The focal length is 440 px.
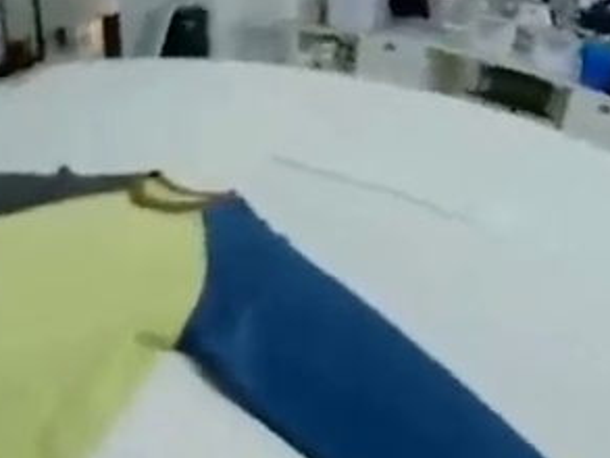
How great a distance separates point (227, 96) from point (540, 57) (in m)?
1.877

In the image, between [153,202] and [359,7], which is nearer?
[153,202]

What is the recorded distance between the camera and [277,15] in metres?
2.580

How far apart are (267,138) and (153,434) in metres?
0.507

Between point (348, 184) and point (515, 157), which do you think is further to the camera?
point (515, 157)

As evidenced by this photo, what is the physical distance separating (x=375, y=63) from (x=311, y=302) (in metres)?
2.299

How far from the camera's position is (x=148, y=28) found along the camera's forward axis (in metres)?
1.644

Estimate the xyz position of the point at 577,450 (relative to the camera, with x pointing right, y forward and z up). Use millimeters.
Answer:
(179, 217, -133)

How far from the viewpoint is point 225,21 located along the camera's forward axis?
2743 mm

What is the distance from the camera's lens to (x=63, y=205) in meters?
0.472

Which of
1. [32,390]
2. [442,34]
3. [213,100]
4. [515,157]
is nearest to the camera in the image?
[32,390]

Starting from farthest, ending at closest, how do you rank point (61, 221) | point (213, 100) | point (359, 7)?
point (359, 7), point (213, 100), point (61, 221)

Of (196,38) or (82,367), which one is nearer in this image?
(82,367)

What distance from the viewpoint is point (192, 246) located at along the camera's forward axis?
1.293ft

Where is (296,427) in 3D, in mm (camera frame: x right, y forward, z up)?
(-5, 234, -113)

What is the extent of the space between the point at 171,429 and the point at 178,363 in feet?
0.177

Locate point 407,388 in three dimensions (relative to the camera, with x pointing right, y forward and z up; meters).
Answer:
(0.066, 0.262, -0.099)

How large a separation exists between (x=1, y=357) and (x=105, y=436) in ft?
0.410

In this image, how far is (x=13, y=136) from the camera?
2.499 ft

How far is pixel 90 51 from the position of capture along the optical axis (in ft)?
15.710

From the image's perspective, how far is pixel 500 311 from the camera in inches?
13.25

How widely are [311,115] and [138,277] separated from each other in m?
0.517

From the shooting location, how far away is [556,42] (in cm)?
189.4
